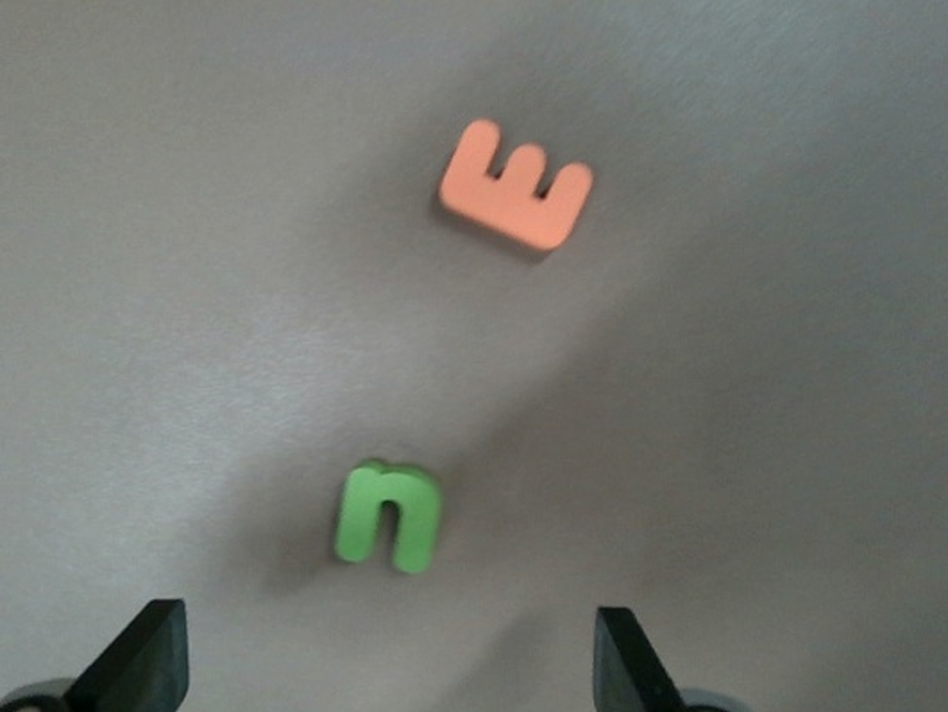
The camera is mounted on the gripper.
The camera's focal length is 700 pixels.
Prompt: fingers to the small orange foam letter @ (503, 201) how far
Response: That's about 10.6 centimeters.

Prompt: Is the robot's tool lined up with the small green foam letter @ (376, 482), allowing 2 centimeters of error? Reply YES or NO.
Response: NO

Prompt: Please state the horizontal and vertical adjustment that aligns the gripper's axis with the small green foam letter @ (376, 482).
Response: It's 0.4 centimeters to the left and 3.7 centimeters up.

